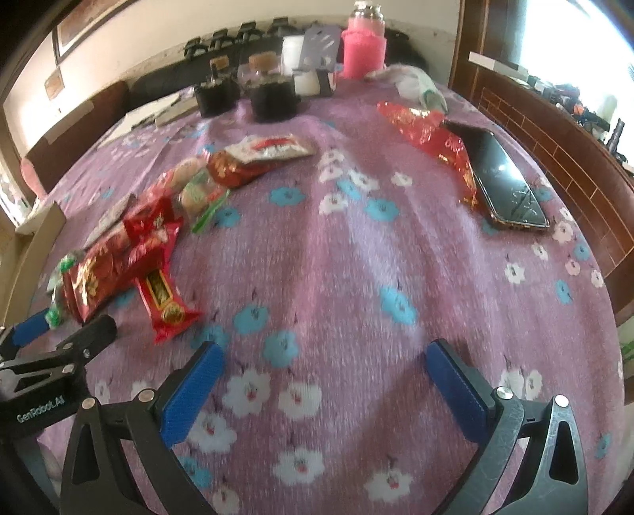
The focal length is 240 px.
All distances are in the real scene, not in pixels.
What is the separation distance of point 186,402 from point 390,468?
0.089 meters

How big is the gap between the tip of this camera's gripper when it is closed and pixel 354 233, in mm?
63

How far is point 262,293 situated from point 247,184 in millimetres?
102

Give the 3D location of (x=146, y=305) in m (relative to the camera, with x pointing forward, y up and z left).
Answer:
(0.108, -0.018, 0.097)

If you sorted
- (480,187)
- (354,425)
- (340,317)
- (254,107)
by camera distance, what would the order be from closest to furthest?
(354,425) → (340,317) → (480,187) → (254,107)

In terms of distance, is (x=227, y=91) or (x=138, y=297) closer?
(x=138, y=297)

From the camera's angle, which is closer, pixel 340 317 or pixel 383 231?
pixel 340 317

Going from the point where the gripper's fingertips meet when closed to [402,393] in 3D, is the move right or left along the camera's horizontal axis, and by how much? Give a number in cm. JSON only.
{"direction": "right", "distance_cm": 3.5}

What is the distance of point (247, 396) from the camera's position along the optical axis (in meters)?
0.100

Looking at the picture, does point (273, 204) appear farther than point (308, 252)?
Yes

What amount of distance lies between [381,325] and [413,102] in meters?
0.343

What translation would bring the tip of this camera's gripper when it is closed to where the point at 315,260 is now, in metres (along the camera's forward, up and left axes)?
(0.008, 0.043, 0.006)

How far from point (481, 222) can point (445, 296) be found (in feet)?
0.268

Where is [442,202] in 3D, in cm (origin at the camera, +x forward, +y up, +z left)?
(16.6, 5.4, -9.1)

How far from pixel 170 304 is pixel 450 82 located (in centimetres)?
175.2

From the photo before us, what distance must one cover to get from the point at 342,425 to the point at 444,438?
0.050m

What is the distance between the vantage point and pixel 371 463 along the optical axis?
8.1 cm

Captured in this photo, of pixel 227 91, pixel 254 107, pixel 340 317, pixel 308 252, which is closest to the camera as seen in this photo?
pixel 340 317

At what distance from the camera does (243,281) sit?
13.4 cm

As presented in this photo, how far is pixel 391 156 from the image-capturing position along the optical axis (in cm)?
19.9

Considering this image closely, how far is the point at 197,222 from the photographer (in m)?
0.153

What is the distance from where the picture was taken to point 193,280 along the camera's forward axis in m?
0.135

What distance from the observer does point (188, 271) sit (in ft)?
0.455

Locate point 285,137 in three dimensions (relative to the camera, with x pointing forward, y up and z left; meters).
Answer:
(0.196, 0.123, 0.034)

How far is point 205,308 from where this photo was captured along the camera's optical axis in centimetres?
12.5

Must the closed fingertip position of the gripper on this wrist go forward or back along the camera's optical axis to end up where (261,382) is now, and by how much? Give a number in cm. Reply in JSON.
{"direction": "back", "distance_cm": 2.5}

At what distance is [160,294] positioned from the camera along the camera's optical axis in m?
0.112
